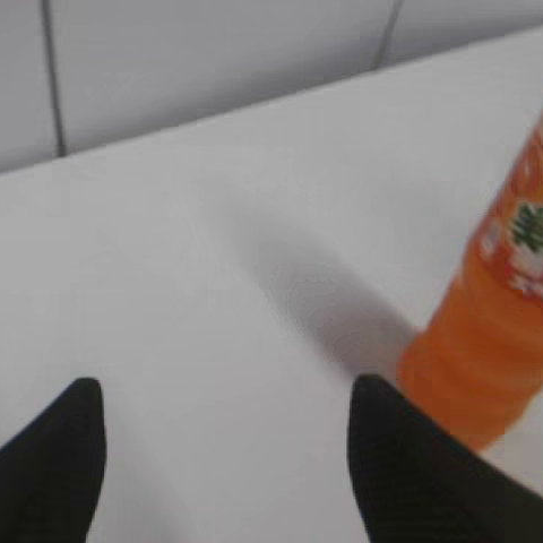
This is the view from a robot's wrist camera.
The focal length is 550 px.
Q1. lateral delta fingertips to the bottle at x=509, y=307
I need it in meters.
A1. 0.114 to the right

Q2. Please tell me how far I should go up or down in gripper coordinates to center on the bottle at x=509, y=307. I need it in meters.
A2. 0.024 down

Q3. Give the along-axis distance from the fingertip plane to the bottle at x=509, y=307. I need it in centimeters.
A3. 10.2

